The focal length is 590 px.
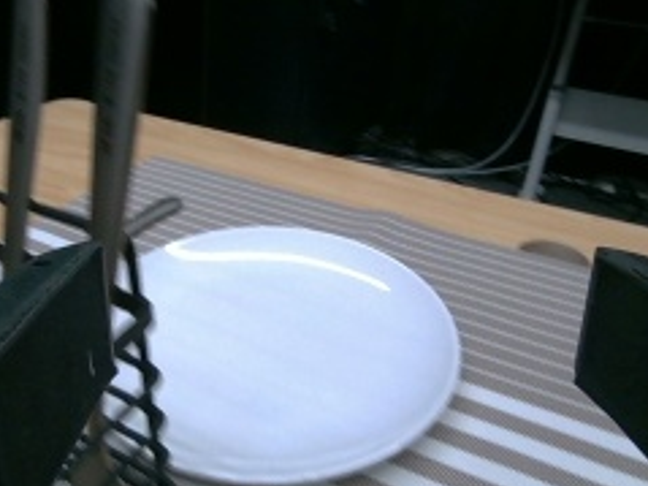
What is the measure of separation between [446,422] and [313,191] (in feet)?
0.843

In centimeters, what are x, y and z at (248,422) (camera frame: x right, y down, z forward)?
(-3.6, 8.5, 27.8)

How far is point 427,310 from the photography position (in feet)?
1.125

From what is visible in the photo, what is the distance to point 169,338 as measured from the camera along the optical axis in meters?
0.325

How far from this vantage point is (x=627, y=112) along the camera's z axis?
1.660 meters

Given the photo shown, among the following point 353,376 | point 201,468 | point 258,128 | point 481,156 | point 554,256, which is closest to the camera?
point 201,468

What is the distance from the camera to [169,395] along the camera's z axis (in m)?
0.289

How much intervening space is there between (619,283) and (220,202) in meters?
0.409

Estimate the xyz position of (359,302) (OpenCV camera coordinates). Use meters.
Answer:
(0.021, 0.036, 0.362)

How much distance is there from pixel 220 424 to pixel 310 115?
146.4 centimetres

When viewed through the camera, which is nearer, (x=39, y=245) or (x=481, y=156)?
(x=39, y=245)

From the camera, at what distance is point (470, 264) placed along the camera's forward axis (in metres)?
0.416

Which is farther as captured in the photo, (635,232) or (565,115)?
(565,115)

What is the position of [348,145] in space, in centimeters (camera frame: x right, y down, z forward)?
(8.2, -34.1, 206.0)

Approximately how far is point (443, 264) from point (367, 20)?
1.627 m

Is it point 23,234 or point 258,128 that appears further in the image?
point 258,128

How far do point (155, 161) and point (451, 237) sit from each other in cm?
27.3

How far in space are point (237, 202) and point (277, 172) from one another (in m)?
0.069

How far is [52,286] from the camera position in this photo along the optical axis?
0.239 ft

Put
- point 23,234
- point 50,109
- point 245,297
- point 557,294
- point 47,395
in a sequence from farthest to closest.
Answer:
point 50,109 → point 557,294 → point 245,297 → point 23,234 → point 47,395

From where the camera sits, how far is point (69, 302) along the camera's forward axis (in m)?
0.076

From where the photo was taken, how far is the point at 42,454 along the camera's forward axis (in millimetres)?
70

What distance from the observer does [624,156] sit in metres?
1.974
